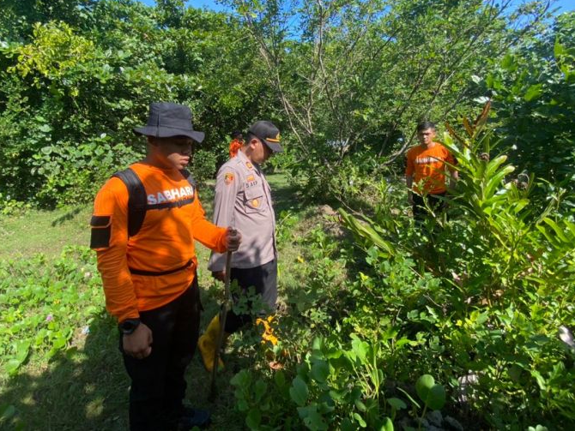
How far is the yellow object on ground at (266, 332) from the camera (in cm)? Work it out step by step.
Edge pixels: (268, 316), (274, 345)
Actual size ≈ 18.0 cm
Size in the image = sqrt((274 - 268)^2 + (345 - 316)^2) = 30 px
Focal length ≈ 330 px
Depth = focal length * actual size / size in the image = 330 * 18.0 / 30 = 198.0 cm
